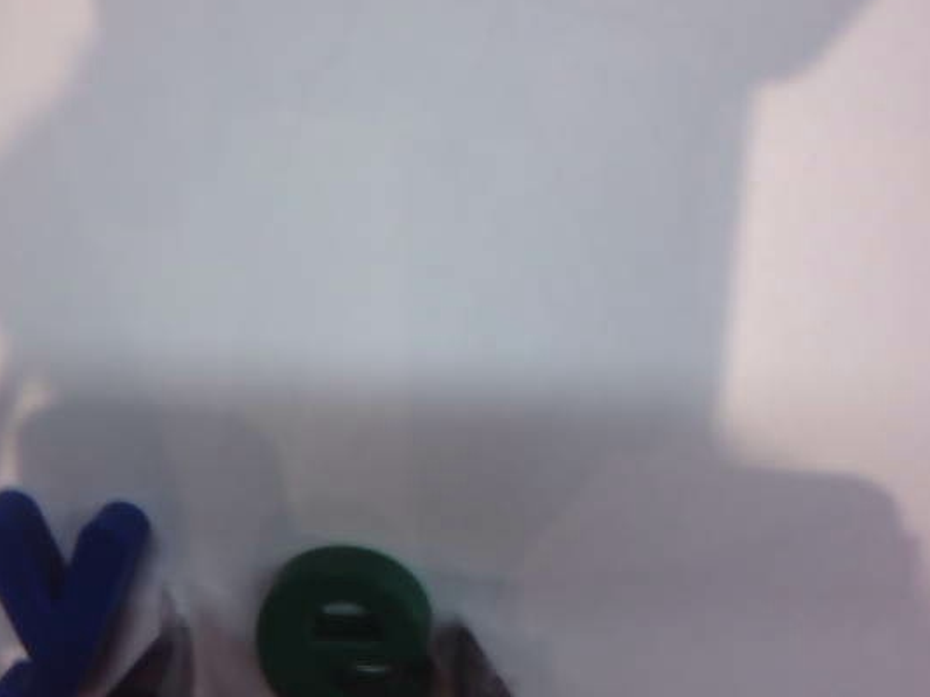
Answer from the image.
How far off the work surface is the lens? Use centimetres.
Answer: 8.9 cm
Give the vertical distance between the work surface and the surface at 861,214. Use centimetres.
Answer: 0.0 cm
